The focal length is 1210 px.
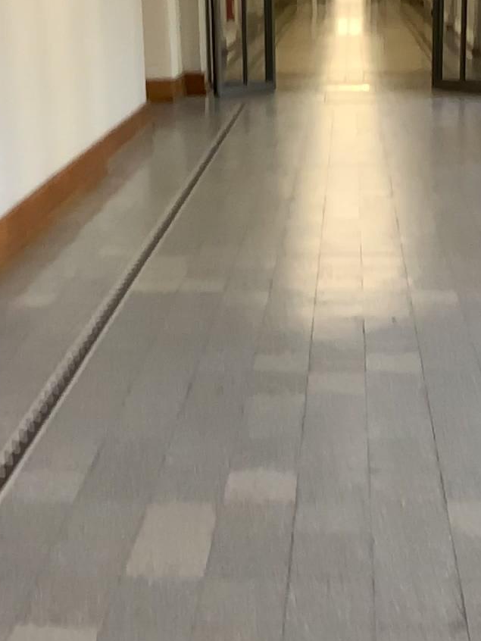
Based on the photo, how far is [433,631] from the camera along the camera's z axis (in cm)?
266

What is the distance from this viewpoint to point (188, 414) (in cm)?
390

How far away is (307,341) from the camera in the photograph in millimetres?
4534

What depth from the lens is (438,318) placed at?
15.4 feet

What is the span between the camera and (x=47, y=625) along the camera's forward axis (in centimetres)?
274

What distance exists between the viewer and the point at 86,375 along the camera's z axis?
4264 mm

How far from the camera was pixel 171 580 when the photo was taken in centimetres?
291

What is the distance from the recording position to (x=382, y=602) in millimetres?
2782

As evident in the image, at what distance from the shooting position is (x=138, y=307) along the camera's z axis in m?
4.95
